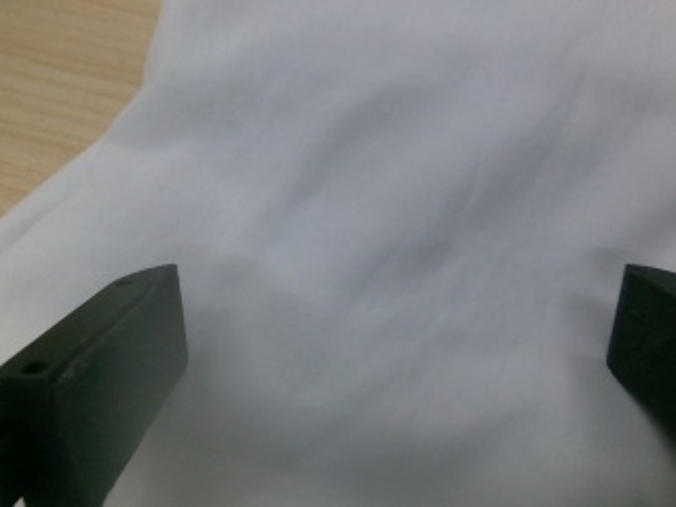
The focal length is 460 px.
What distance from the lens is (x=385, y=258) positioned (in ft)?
0.306

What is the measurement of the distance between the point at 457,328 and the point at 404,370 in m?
0.013

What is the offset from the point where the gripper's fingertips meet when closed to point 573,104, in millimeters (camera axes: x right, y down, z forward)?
(47, -44, 2)

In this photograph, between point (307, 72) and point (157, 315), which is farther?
point (307, 72)

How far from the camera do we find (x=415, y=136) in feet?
0.379

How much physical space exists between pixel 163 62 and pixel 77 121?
43 mm

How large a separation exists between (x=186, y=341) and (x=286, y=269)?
0.079ft

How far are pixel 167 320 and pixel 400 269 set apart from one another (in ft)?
0.148

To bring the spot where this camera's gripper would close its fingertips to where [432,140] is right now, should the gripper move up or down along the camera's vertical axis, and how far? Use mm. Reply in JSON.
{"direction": "up", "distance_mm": 35}

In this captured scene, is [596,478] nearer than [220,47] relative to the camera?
Yes

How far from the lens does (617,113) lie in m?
0.098

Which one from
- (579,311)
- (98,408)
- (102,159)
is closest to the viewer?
(98,408)

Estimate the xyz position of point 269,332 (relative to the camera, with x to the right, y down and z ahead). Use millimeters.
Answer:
(-13, 16, 91)

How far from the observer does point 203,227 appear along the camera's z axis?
98 millimetres

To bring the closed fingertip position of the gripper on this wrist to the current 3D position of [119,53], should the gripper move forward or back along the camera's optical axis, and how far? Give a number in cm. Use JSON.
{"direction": "forward", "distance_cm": 4.6}

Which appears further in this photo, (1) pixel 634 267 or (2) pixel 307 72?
(2) pixel 307 72

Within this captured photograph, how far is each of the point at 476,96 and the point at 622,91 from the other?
0.119 ft

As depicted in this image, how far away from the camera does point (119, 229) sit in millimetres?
100

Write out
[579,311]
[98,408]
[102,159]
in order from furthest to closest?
[102,159]
[579,311]
[98,408]

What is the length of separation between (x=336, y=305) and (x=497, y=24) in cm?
8.8

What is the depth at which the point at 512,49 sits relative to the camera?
0.119 meters

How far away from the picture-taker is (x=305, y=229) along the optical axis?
0.314ft

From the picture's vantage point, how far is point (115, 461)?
7.0 centimetres

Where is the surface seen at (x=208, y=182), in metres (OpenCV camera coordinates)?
(-0.028, -0.015, 0.101)

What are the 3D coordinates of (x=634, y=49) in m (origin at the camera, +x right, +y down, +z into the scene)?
(0.076, -0.052, 0.114)

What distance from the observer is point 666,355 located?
75mm

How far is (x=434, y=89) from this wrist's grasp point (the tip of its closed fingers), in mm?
51
